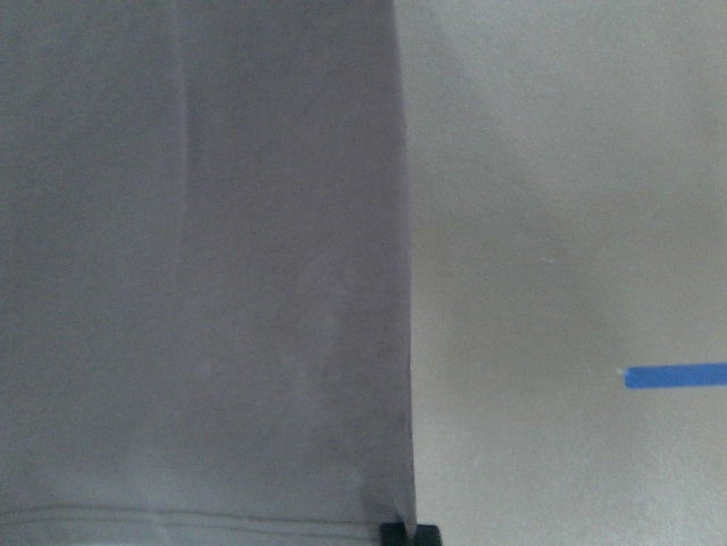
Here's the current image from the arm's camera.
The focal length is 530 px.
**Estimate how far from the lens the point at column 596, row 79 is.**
23.9 cm

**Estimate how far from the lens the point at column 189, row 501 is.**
21.9 cm

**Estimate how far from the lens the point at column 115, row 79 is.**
28.4 cm

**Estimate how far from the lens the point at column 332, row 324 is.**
23.3 cm

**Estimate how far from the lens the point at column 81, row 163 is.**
28.5 cm

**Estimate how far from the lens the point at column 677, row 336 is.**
23.6 cm

